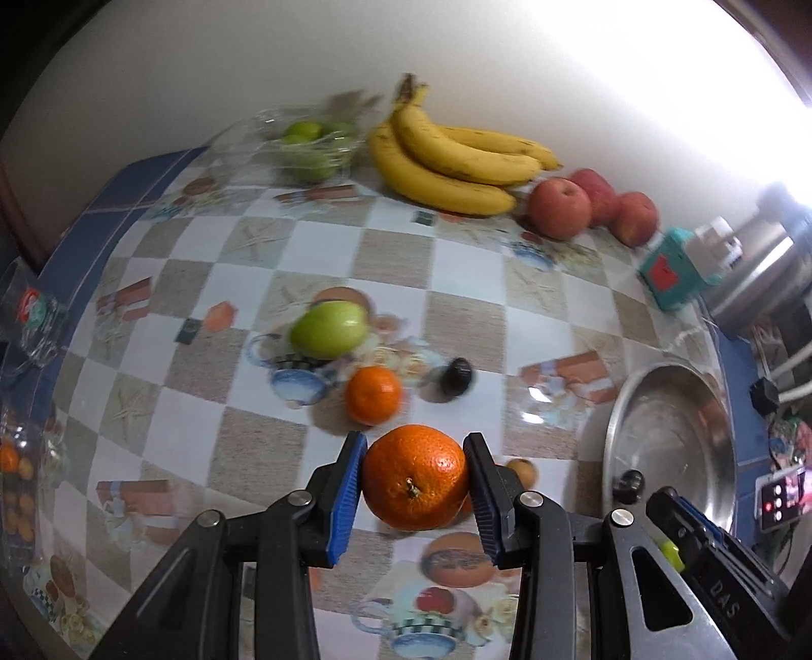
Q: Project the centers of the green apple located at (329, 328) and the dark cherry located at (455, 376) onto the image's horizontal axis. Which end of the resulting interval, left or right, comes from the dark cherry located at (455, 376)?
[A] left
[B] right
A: B
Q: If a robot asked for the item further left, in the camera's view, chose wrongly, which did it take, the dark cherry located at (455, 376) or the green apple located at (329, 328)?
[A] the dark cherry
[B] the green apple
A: A
